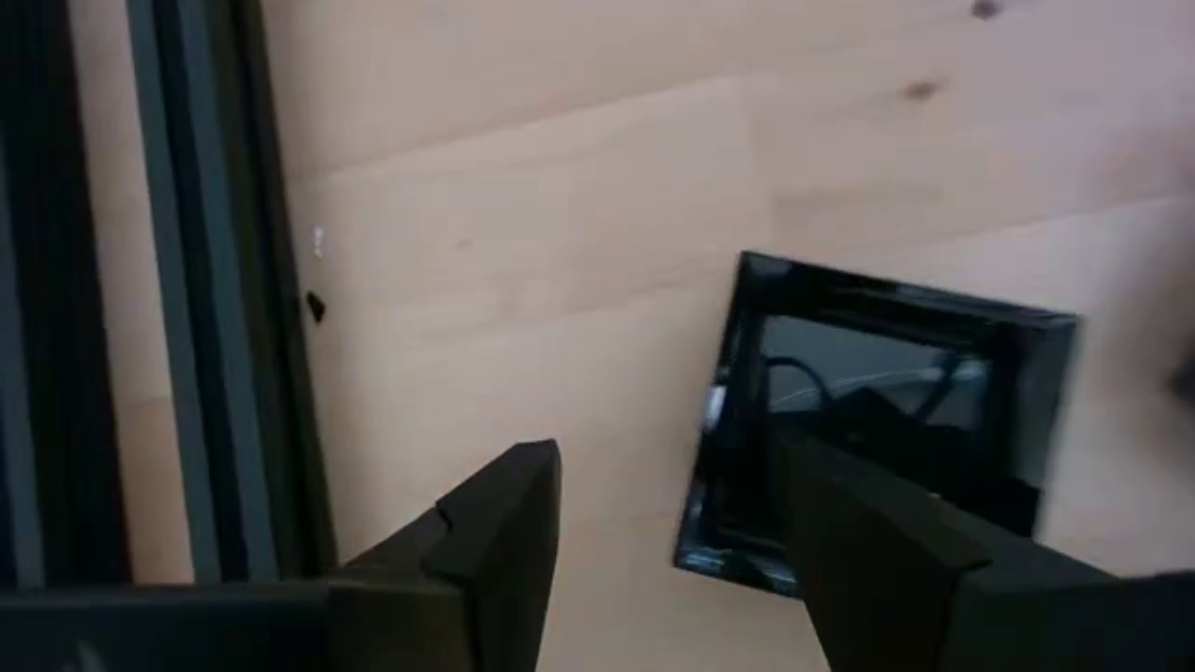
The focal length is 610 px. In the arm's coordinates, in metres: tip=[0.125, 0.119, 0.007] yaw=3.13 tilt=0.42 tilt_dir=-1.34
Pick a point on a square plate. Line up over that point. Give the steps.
Square plate: pixel (878, 430)
Where the gripper would land: (660, 432)
Gap right in the image ~ 0.045 m
Gap up in the image ~ 0.002 m
Image right, in the arm's axes = (cos(yaw), sin(yaw)) = (cos(3.13), sin(3.13)) = (-1.000, 0.012)
Image up, in the arm's axes = (-sin(yaw), cos(yaw)) = (-0.012, -1.000)
Move = gap right * image right + gap up * image up = 0.045 * (-1.000, 0.012) + 0.002 * (-0.012, -1.000) = (-0.045, -0.001) m
Target = tip + move = (0.125, 0.119) + (-0.045, -0.001) = (0.080, 0.118) m
Distance to move = sqrt((-0.045)**2 + (-0.001)**2) = 0.045 m
Lined up already (within 0.02 m)? 0.045 >= 0.02, so no
